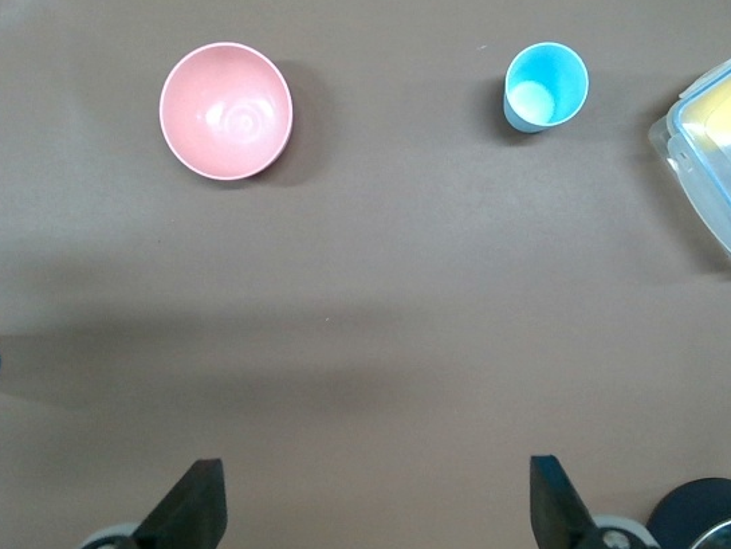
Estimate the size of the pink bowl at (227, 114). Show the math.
Real span ≈ 13.5 cm
Edge pixels: (226, 43), (226, 179)
Span in the image = 179 − 43 = 136 px
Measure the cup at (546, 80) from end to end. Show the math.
Real span ≈ 8.7 cm
Edge pixels: (546, 42), (546, 128)
Span in the image = 128 − 42 = 86 px
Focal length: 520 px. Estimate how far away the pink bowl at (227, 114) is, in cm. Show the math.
Distance = focal length × real span / span in the image = 520 × 13.5 / 136 = 51.6 cm
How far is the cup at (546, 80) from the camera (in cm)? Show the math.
Distance = focal length × real span / span in the image = 520 × 8.7 / 86 = 52.6 cm
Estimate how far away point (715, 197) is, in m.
0.50
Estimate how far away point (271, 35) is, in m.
0.56
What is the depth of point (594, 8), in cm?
54.9
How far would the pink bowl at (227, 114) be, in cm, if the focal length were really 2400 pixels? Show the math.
Distance = focal length × real span / span in the image = 2400 × 13.5 / 136 = 238.2 cm
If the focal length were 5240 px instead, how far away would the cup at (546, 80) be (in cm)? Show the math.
Distance = focal length × real span / span in the image = 5240 × 8.7 / 86 = 530.1 cm
